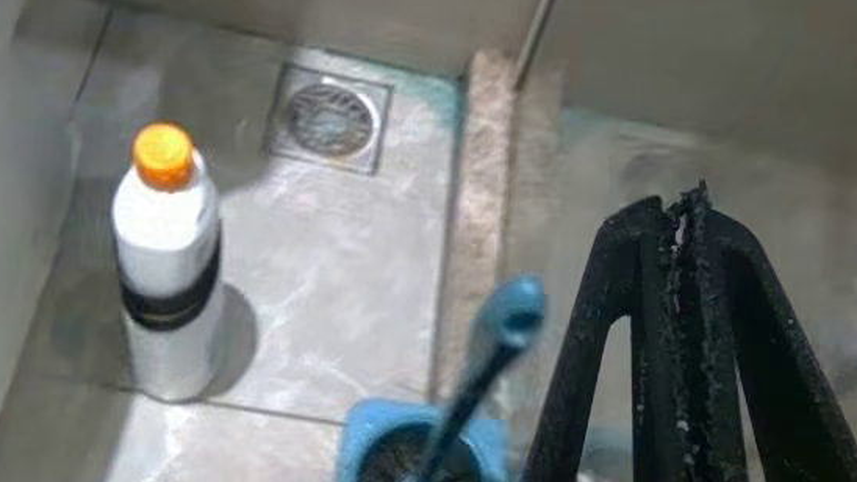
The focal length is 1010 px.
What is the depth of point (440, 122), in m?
0.962
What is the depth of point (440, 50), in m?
0.956
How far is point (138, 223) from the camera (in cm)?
56.1
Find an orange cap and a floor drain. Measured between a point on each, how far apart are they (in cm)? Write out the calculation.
Orange cap: pixel (163, 151), depth ≈ 54.0 cm
Floor drain: pixel (329, 115), depth ≈ 91.9 cm
Offset across the image ≈ 8.3 cm
Depth offset = 91.9 - 54.0 = 37.9 cm
Total distance = sqrt(offset across the image^2 + depth offset^2) = sqrt(8.3^2 + 37.9^2) = 38.8 cm
